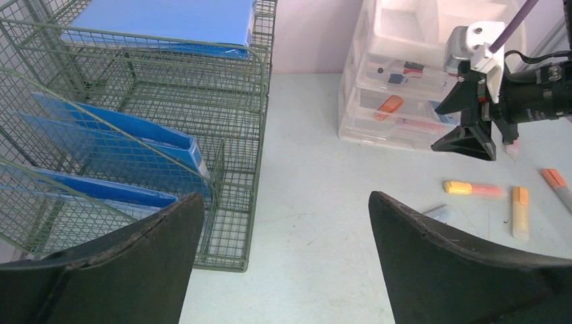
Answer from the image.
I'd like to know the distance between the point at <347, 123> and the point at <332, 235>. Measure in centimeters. Around 23.2cm.
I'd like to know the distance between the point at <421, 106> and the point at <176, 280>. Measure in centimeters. Around 53.3cm.
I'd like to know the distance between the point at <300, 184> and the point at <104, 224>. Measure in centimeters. Around 31.4cm.
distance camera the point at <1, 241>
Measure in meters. Depth: 0.414m.
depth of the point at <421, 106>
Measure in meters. Roughly 0.534m from the viewpoint.
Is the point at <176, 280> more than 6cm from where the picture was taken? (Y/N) Y
